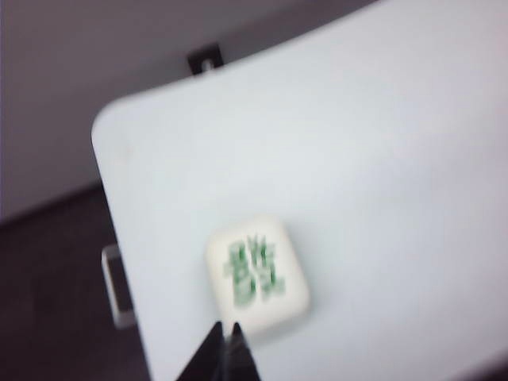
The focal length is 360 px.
Input: If I wanted my jaws lined up with the foam mahjong at pixel 258,272, how far would I slide sideways in cm?
Output: Right: 0.5 centimetres
Input: How far ahead of the fingertips, in the direction they point, is the foam mahjong at pixel 258,272 in cm?
Output: 18.9 centimetres
